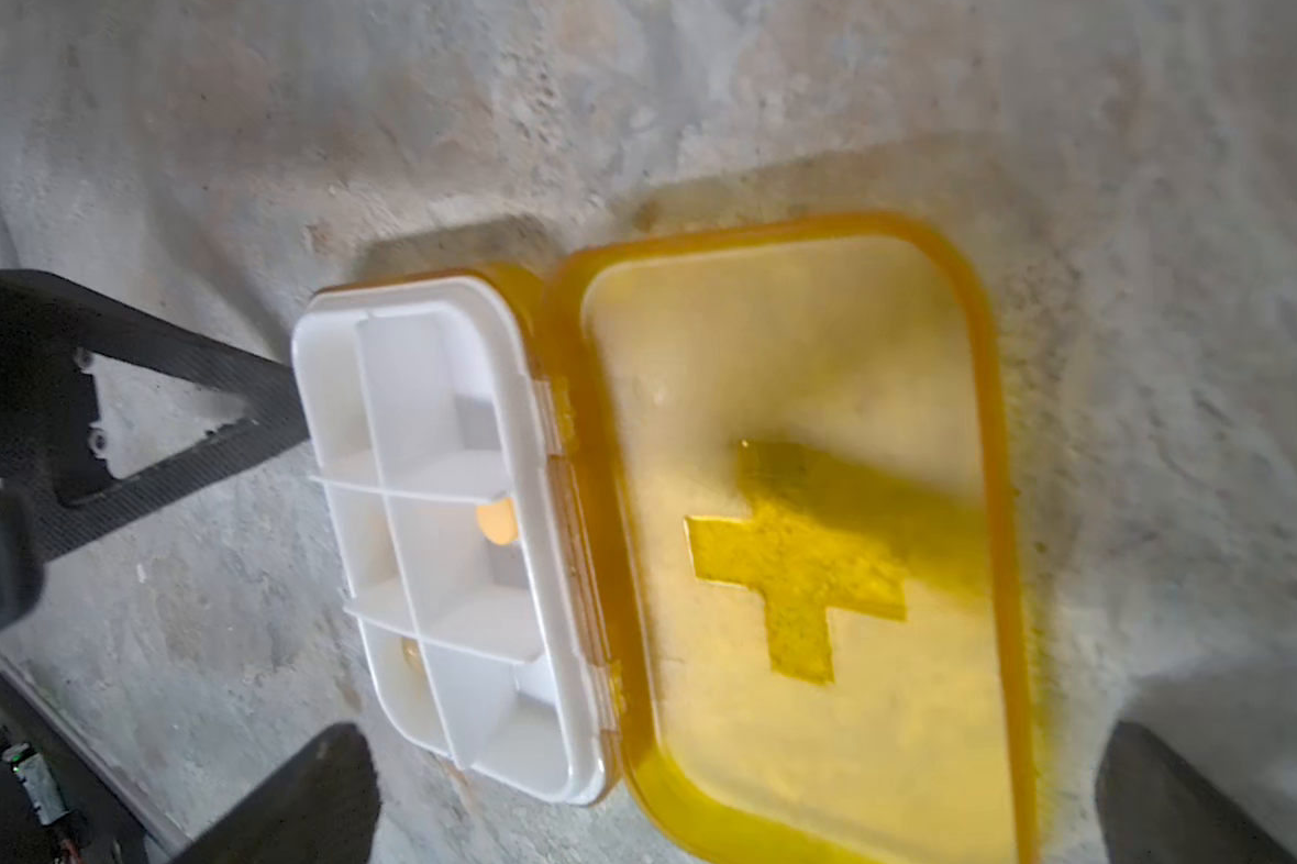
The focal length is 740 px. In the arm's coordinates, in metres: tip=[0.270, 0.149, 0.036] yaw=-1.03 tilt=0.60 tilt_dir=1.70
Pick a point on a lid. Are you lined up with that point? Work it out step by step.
Lid: at (818, 549)
Spot straight below the gripper: (821, 637)
Error right in the picture ≈ -0.001 m
Error up in the picture ≈ 0.014 m
Picture right, in the arm's axes = (cos(yaw), sin(yaw)) = (cos(-1.03), sin(-1.03)) = (0.515, -0.857)
Picture up, in the arm's axes = (-sin(yaw), cos(yaw)) = (0.857, 0.515)
Move = error right * picture right + error up * picture up = -0.001 * (0.515, -0.857) + 0.014 * (0.857, 0.515) = (0.011, 0.008) m
Goal = tip + move = (0.270, 0.149) + (0.011, 0.008) = (0.281, 0.157) m
Length of the move = sqrt(0.011^2 + 0.008^2) = 0.014 m
Lined up (within 0.02 m)? 0.014 < 0.02, so yes
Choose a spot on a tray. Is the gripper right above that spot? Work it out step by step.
Tray: at (443, 527)
Spot straight below the gripper: (821, 637)
Error right in the picture ≈ -0.079 m
Error up in the picture ≈ 0.000 m
Picture right, in the arm's axes = (cos(yaw), sin(yaw)) = (cos(-1.03), sin(-1.03)) = (0.515, -0.857)
Picture up, in the arm's axes = (-sin(yaw), cos(yaw)) = (0.857, 0.515)
Move = error right * picture right + error up * picture up = -0.079 * (0.515, -0.857) + 0.000 * (0.857, 0.515) = (-0.041, 0.068) m
Goal = tip + move = (0.270, 0.149) + (-0.041, 0.068) = (0.229, 0.217) m
Length of the move = sqrt((-0.041)^2 + 0.068^2) = 0.079 m
Lined up (within 0.02 m)? 0.079 >= 0.02, so no
